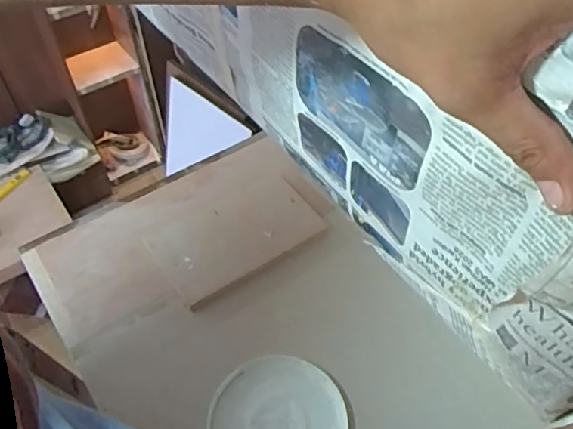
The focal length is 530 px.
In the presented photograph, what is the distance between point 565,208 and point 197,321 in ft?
2.04

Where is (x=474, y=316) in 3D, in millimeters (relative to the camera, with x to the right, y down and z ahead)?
(115, 63, 326)

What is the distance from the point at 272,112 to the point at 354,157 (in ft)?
0.37

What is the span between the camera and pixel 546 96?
7.96 inches

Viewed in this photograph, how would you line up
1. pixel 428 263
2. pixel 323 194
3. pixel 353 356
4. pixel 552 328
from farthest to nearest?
1. pixel 323 194
2. pixel 353 356
3. pixel 428 263
4. pixel 552 328

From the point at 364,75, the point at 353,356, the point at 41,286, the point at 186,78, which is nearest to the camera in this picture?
the point at 364,75

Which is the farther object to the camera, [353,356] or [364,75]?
[353,356]

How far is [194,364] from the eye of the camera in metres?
0.72

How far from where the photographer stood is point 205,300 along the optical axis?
78.4 centimetres

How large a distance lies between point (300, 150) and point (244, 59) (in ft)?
0.28

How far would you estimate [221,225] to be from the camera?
2.865 feet

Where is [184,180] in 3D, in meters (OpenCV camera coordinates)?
(-0.180, -0.059, 0.938)

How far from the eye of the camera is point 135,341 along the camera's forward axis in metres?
0.75

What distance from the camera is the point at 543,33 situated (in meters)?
0.18

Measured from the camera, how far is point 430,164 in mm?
285

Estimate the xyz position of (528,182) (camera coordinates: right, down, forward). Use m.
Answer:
(0.108, -0.014, 0.238)

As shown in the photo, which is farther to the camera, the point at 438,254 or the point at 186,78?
the point at 186,78

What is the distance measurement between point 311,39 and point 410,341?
19.45 inches

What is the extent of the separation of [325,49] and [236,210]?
59.0 cm

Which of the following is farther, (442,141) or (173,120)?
(173,120)

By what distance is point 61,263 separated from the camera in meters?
0.82

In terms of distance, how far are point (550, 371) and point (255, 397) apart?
490 mm

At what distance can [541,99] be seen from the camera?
0.670ft
